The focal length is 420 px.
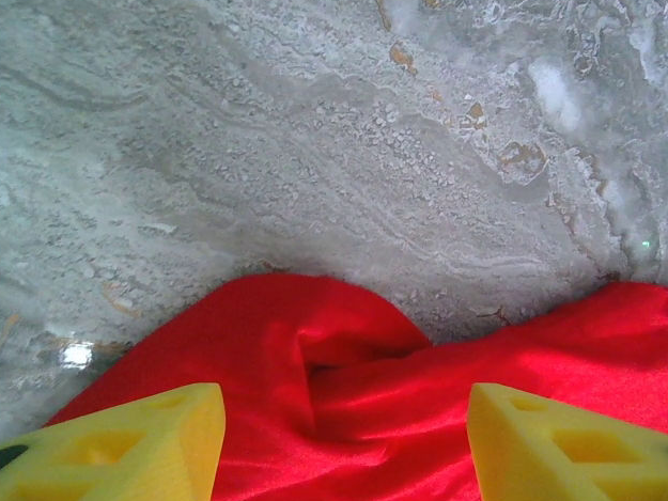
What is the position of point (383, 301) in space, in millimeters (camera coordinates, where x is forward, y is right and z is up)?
(161, 19, -20)

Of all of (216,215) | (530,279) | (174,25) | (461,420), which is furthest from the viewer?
(530,279)

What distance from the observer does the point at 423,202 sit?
6.06 inches

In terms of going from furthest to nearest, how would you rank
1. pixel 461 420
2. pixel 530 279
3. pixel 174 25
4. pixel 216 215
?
1. pixel 530 279
2. pixel 461 420
3. pixel 216 215
4. pixel 174 25

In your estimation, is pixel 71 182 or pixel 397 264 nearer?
pixel 71 182

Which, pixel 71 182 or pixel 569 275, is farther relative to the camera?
pixel 569 275

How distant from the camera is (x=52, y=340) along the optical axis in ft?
0.447

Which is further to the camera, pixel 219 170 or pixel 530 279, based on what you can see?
pixel 530 279

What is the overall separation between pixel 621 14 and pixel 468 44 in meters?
0.062

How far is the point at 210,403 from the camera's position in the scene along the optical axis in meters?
0.085

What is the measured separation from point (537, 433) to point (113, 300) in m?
0.127

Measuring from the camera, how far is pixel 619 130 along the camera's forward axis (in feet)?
0.544

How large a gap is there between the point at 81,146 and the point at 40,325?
6.0 cm

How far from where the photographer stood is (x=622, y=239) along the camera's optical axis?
0.190m

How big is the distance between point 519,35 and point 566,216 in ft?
0.253

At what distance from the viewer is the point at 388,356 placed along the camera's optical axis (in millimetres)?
162

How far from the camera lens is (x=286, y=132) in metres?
0.131

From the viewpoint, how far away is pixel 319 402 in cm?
14.5

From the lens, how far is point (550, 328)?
177 millimetres

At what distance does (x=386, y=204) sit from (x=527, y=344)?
81 mm

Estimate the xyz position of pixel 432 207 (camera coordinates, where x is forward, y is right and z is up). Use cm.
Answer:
(15.6, 3.7, 1.6)

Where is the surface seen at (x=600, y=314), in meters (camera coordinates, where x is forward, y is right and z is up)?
(0.180, 0.117, -0.028)

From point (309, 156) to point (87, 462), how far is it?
0.099 metres
